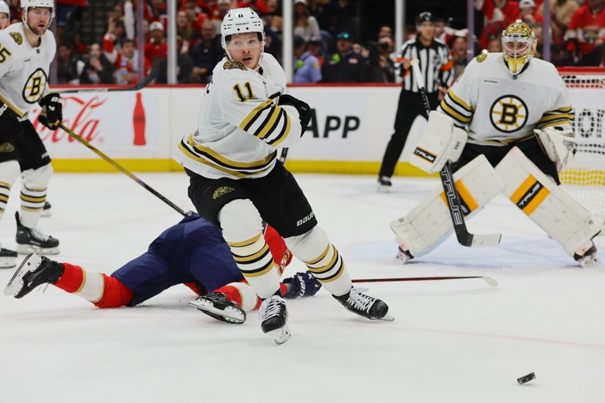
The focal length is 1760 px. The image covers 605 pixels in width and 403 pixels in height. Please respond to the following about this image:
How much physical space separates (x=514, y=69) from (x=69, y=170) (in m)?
7.80

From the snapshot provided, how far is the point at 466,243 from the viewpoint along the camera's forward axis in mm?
7129

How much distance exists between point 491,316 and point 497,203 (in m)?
5.66

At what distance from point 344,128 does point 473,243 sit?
663cm

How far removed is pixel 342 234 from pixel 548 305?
10.0 feet

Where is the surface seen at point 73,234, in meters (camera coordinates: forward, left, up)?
(8.87, 1.16, -0.16)

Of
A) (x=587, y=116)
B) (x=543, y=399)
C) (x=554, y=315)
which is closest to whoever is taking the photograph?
(x=543, y=399)

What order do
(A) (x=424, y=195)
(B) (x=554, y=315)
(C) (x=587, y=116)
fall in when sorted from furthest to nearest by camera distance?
(A) (x=424, y=195)
(C) (x=587, y=116)
(B) (x=554, y=315)

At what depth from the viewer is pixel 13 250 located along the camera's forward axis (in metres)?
7.74

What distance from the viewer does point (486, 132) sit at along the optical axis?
7.34m

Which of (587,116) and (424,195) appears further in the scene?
(424,195)

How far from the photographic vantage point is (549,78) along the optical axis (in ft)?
23.7

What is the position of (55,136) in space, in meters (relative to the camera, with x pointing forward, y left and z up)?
(14.20, 2.00, 0.53)

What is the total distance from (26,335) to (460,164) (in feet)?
9.64

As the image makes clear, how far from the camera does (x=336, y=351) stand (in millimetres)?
4609

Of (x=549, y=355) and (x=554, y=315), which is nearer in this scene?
(x=549, y=355)

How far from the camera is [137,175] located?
44.8 ft

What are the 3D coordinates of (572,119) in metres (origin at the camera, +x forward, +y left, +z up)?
(7.27, -1.12, 0.34)

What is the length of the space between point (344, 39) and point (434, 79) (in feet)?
6.82

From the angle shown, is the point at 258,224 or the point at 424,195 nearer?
the point at 258,224

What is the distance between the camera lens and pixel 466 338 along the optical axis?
4.87m

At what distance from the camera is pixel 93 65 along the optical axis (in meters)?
15.2

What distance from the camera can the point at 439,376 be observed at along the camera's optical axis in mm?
4148
